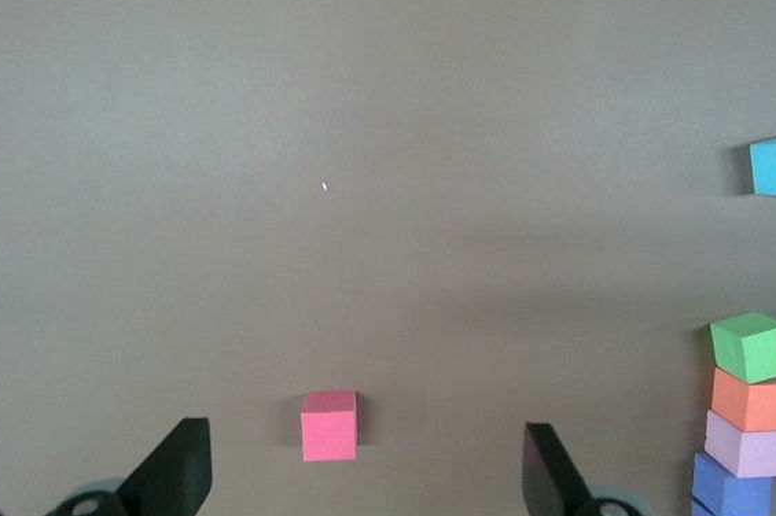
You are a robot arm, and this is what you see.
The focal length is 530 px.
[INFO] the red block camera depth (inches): 24
